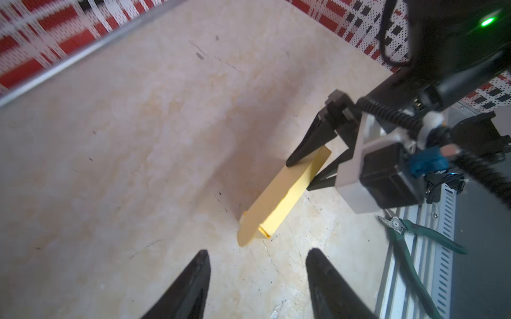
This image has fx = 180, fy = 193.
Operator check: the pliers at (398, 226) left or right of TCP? right
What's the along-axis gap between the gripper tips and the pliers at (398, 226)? ~19.9 centimeters
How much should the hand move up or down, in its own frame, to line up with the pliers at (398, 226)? 19.0 centimeters down
